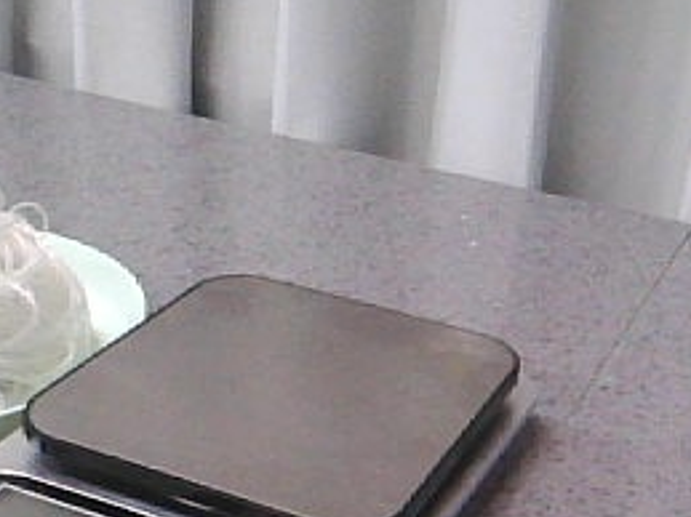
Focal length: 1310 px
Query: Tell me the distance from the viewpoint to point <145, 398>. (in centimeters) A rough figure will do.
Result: 46 cm
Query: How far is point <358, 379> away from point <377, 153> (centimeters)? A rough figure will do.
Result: 40 cm
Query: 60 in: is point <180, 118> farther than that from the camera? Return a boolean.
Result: False
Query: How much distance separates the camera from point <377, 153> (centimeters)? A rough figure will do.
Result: 85 cm
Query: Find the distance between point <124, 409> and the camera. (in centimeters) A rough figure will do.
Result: 45 cm
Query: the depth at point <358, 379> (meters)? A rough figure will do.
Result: 0.47 m
